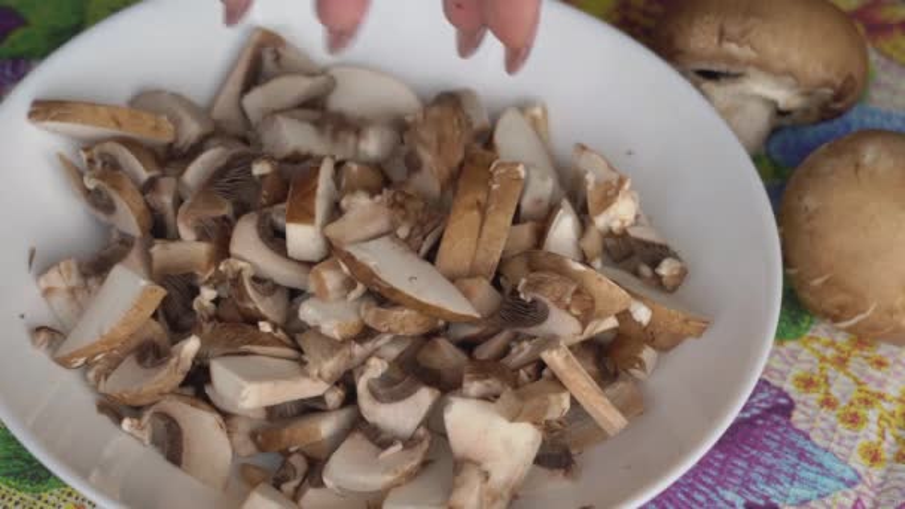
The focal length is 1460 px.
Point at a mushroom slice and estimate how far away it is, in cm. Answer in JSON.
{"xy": [405, 279], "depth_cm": 37.0}
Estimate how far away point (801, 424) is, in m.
0.418
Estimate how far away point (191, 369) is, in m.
0.378
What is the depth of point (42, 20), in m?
0.485
